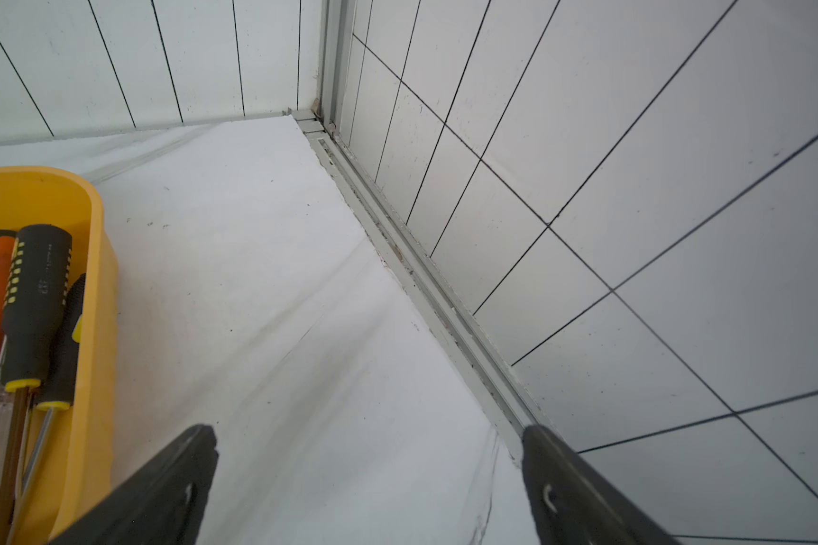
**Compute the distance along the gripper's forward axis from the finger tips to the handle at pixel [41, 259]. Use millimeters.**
110mm

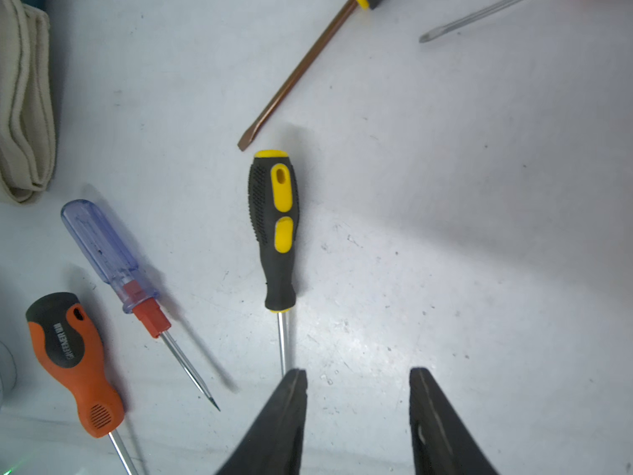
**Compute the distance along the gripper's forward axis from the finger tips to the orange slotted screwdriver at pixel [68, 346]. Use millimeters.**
74mm

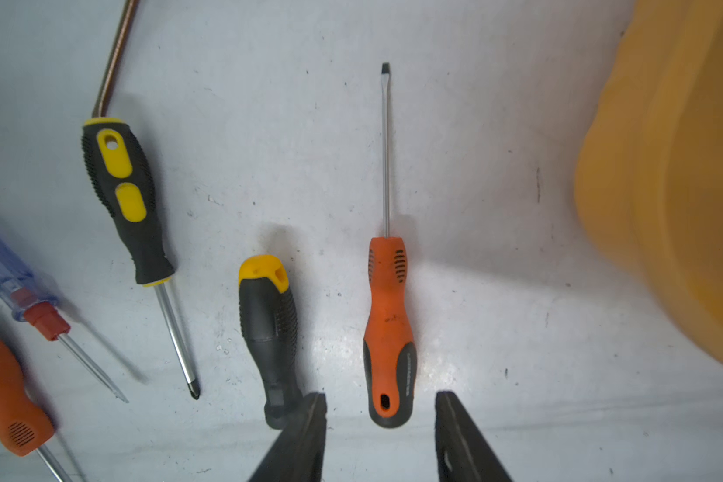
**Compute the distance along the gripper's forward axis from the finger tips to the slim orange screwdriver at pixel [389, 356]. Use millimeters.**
34mm

